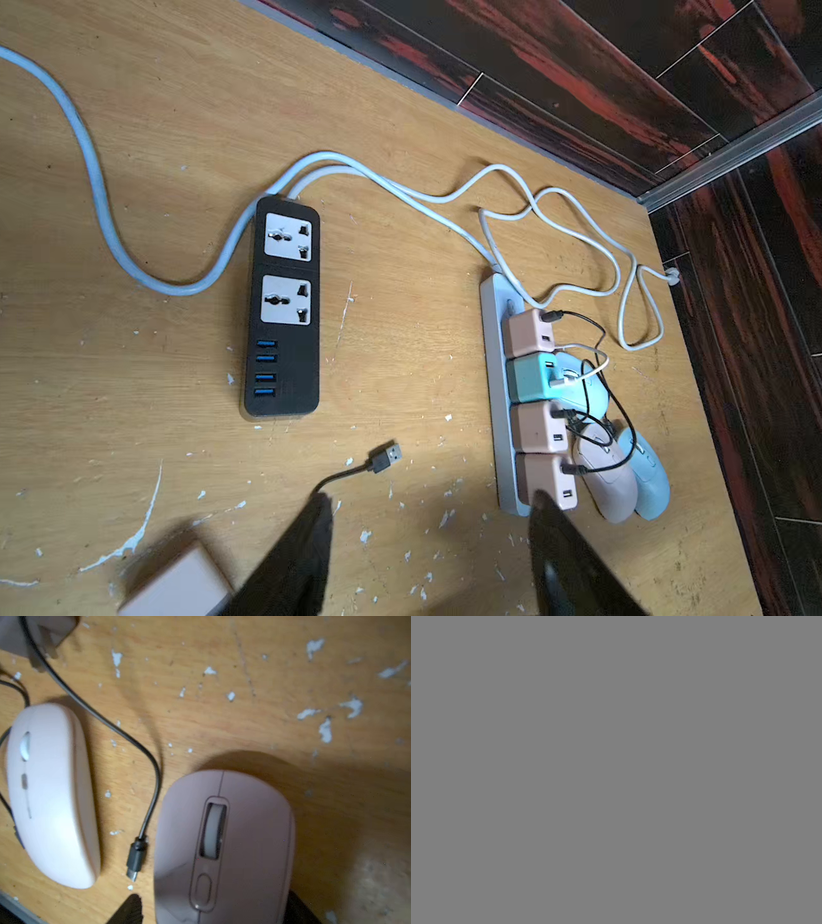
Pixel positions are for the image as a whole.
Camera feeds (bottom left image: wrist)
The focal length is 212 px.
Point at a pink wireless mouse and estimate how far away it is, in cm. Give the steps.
Pixel: (223, 844)
Edge pixels: (154, 871), (291, 873)
Apparent span = √((291 - 154)² + (873 - 871)²) = 137 px
Actual span ≈ 5.3 cm
Distance = focal length · actual span / apparent span = 212 · 5.3 / 137 = 8.2 cm
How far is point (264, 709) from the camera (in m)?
0.092
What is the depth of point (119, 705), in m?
0.118
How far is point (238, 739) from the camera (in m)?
0.098
